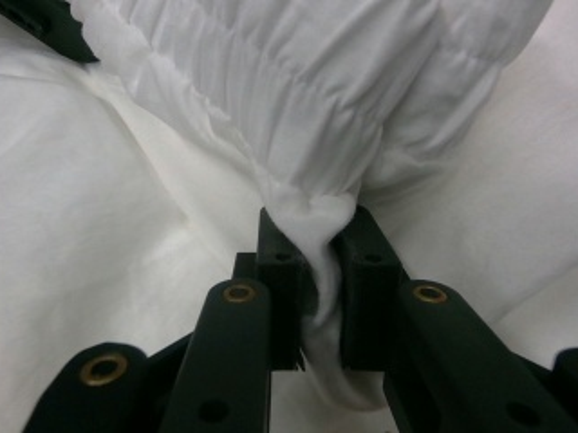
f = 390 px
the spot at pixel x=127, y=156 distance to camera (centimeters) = 15.3
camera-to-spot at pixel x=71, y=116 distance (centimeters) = 15.5
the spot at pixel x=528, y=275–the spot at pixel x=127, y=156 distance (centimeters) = 15.1
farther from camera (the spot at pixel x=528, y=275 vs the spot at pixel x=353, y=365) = spot at pixel x=528, y=275
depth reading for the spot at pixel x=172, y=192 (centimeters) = 14.8
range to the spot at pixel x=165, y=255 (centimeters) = 13.5
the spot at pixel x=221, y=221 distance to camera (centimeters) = 12.9
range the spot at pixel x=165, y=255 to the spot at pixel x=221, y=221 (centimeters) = 2.5
